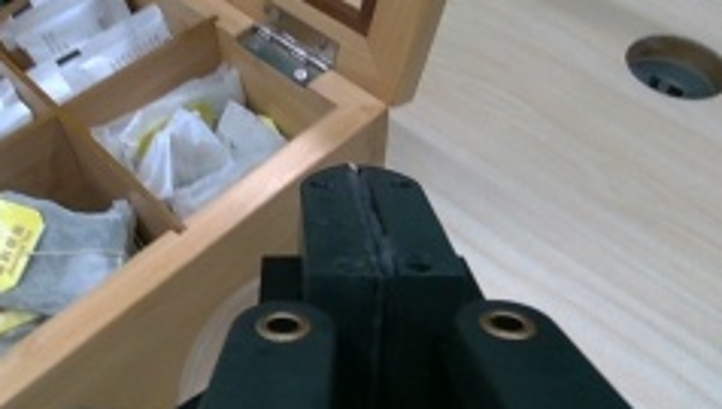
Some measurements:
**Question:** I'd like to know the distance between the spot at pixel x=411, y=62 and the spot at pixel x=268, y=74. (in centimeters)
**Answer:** around 6 cm

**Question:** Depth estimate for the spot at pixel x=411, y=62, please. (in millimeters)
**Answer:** around 215 mm

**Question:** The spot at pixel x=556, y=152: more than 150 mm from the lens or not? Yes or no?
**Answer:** yes

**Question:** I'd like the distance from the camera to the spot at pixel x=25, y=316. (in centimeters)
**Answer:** around 19 cm

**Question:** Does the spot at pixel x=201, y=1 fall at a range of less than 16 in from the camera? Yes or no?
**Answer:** yes

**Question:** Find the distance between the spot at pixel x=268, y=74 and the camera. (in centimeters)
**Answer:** around 24 cm

